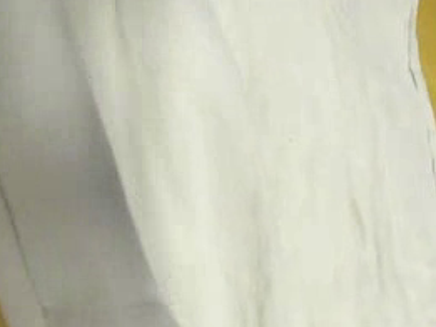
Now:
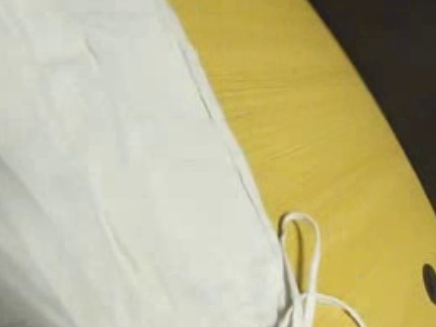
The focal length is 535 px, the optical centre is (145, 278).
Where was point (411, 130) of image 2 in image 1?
out of view
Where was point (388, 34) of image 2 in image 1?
out of view
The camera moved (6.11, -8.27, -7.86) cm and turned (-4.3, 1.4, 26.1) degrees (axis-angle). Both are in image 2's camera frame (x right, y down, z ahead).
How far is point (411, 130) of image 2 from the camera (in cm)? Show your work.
Match in image 1: out of view, so can't triangulate
Estimated depth ≈ 63.1 cm
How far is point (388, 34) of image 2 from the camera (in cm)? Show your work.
Match in image 1: out of view, so can't triangulate
Estimated depth ≈ 57.1 cm
